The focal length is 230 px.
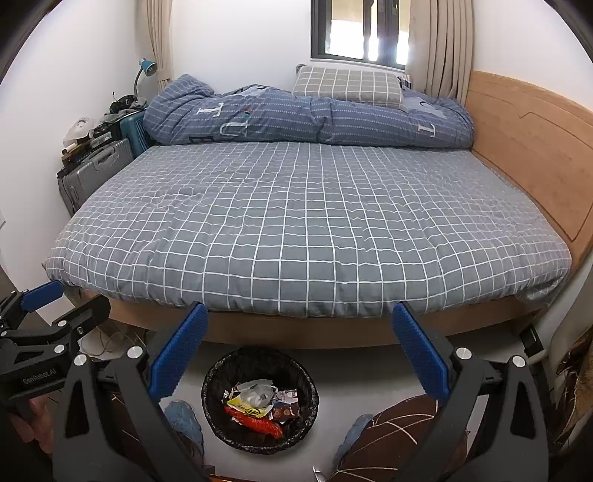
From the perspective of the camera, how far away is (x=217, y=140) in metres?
1.049

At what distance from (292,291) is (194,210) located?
1.126ft

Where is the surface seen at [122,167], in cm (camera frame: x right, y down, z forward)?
(-96.6, -39.8, 89.7)

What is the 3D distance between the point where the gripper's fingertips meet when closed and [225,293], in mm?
303

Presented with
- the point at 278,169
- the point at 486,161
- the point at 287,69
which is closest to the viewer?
the point at 278,169

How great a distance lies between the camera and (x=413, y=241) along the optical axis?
47.2cm

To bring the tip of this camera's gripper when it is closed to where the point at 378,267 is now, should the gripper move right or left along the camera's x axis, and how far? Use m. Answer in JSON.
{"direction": "right", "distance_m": 0.145}

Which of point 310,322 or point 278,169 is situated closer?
point 310,322

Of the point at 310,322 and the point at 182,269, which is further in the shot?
the point at 310,322

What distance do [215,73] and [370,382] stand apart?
185.6cm

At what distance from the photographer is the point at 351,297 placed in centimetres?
39.2

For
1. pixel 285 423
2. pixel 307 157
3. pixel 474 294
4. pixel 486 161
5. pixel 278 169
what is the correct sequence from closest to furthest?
pixel 474 294
pixel 285 423
pixel 278 169
pixel 307 157
pixel 486 161

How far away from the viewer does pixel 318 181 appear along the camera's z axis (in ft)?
2.224

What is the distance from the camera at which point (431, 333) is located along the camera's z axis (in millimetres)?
81

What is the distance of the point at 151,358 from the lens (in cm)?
6.4

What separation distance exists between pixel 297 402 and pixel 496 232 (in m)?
0.752

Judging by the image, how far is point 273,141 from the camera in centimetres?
102.8

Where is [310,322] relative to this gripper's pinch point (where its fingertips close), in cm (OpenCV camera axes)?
(1.5, 13.0, 32.2)

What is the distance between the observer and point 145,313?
48.7 cm

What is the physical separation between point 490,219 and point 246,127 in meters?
1.074

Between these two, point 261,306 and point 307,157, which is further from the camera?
point 307,157

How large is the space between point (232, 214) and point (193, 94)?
3.420 feet

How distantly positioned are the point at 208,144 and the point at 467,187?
1.229 m

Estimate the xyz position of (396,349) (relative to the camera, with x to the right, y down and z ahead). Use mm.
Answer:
(370, 423, 769)

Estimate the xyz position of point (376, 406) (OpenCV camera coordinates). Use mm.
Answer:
(258, 568, 608)

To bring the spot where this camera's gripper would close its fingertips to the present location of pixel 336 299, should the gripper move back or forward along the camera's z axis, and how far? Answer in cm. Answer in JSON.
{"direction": "forward", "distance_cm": 26.4}

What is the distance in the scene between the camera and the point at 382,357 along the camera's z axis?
2.463 ft
